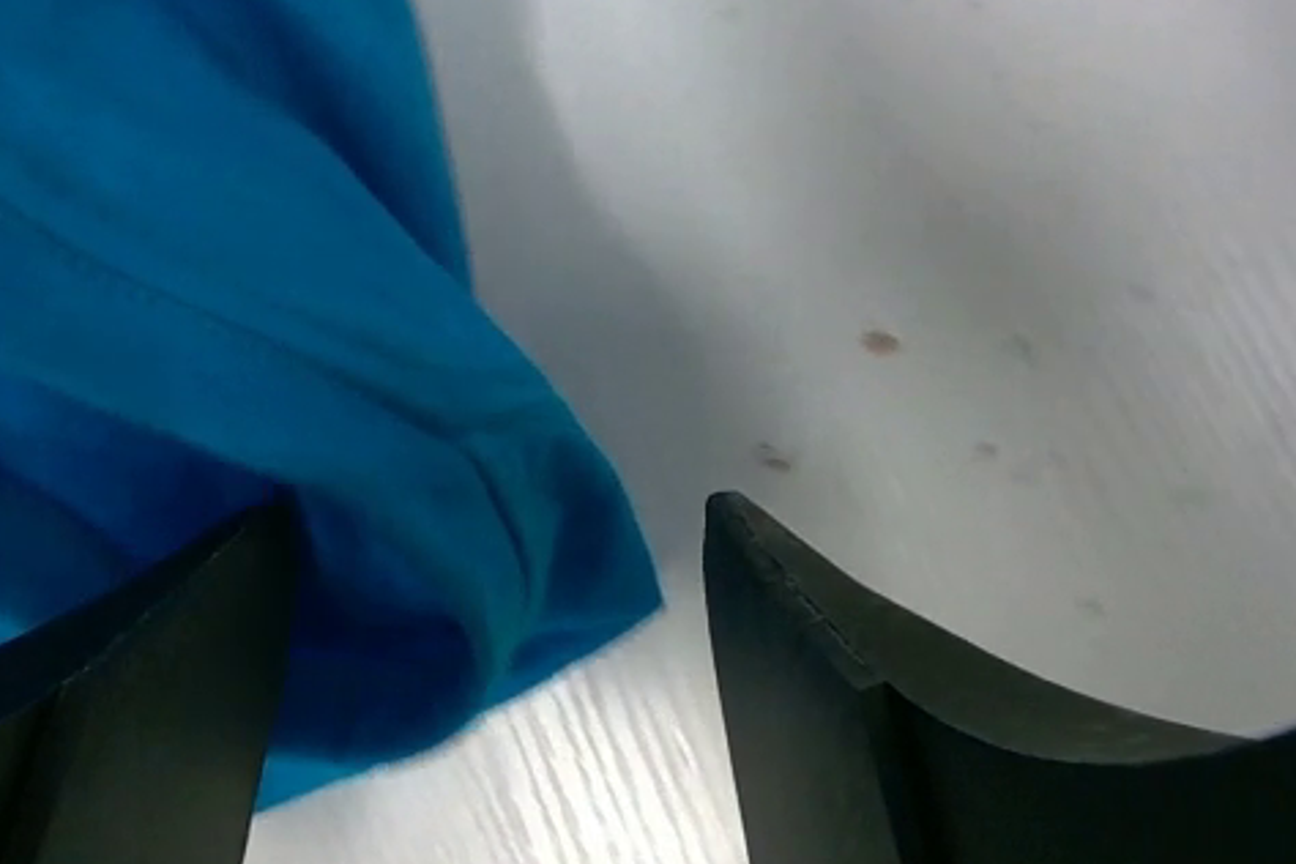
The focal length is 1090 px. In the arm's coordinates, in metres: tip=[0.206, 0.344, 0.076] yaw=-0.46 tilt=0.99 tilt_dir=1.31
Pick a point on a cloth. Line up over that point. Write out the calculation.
Cloth: at (143, 209)
Going straight down, the gripper lands at: (519, 519)
Error right in the picture ≈ -0.031 m
Error up in the picture ≈ 0.037 m
Picture right, in the arm's axes = (cos(yaw), sin(yaw)) = (cos(-0.46), sin(-0.46)) = (0.896, -0.444)
Picture up, in the arm's axes = (-sin(yaw), cos(yaw)) = (0.444, 0.896)
Move = error right × picture right + error up × picture up = -0.031 × (0.896, -0.444) + 0.037 × (0.444, 0.896) = (-0.011, 0.047) m
Target = tip + move = (0.206, 0.344) + (-0.011, 0.047) = (0.195, 0.391) m
Length of the move = √((-0.011)² + 0.047²) = 0.048 m
Lined up to begin with (within 0.02 m)? 0.048 ≥ 0.02, so no
